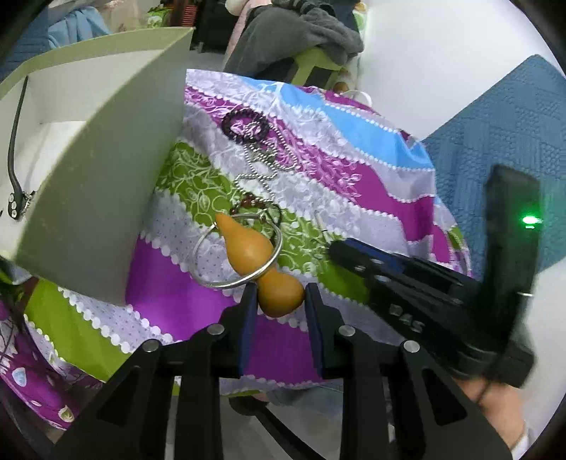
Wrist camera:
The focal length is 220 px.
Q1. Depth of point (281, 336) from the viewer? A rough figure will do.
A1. 6 inches.

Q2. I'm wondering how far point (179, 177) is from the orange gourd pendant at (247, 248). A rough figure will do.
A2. 3 inches.

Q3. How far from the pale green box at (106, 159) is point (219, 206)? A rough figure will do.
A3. 4 inches.

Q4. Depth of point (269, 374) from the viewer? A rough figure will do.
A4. 5 inches.

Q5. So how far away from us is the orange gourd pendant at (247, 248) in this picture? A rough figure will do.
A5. 5 inches.

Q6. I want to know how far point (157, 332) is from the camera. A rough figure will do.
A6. 4 inches.

